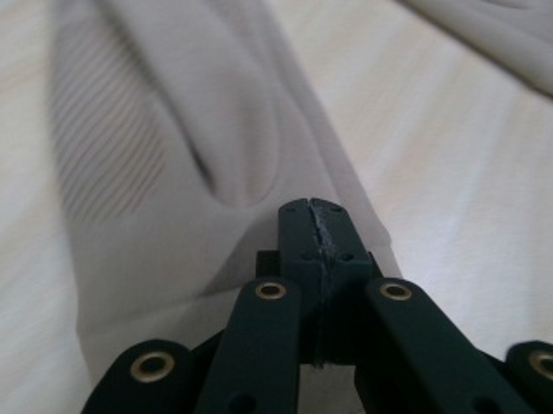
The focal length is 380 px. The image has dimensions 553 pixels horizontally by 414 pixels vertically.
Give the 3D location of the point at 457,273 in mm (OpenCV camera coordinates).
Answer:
(61, 22, 125)

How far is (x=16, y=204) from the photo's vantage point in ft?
0.37

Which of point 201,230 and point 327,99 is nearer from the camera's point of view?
point 201,230

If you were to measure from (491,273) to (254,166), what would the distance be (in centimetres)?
8.8

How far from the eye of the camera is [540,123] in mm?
157

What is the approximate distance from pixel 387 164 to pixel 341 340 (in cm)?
7.9

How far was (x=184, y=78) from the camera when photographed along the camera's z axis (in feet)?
0.41

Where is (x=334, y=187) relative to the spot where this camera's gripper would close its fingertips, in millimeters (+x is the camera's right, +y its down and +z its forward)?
(8, -14, 2)

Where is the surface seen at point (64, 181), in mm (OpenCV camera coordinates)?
(-65, -8, 115)

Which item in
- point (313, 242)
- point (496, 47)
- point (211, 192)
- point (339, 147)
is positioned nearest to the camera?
point (313, 242)

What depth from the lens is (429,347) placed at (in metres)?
0.06

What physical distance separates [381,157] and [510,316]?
68 millimetres

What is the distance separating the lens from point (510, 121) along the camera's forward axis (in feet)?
0.51

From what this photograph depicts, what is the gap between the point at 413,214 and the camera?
0.13m

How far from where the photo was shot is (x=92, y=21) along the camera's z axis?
0.469ft

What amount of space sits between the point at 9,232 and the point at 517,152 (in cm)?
18.2

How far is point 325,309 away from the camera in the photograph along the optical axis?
0.256 ft

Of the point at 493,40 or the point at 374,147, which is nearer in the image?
the point at 374,147

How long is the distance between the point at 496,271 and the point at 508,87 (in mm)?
87

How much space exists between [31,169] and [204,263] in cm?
6.9

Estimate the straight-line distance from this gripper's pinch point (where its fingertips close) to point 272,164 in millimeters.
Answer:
23

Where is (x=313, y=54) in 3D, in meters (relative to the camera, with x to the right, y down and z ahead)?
(0.015, -0.063, 0.154)

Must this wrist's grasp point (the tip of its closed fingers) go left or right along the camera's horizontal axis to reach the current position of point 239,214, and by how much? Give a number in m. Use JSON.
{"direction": "left", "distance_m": 0.020}

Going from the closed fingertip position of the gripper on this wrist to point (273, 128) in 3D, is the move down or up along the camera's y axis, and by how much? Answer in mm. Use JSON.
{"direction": "up", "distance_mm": 33}

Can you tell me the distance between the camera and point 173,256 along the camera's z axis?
0.310 ft

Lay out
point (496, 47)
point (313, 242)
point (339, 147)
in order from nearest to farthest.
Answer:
point (313, 242), point (339, 147), point (496, 47)
